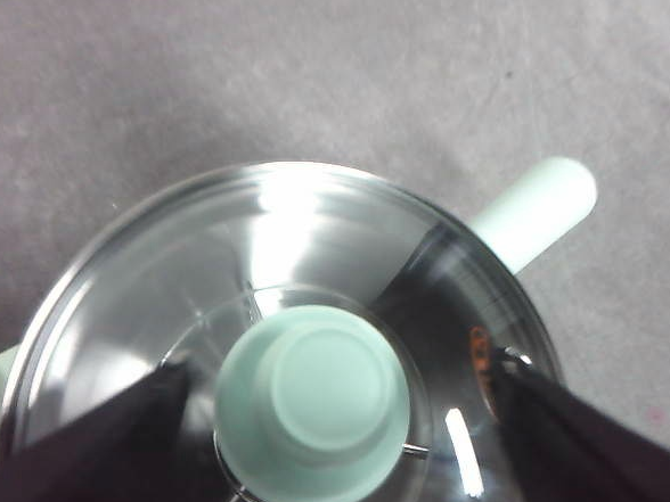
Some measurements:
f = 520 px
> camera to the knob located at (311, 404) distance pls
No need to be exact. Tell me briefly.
I'd estimate 4 inches.
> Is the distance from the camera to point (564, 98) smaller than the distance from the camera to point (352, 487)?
no
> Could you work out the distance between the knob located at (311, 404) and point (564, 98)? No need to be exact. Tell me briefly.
approx 15 inches
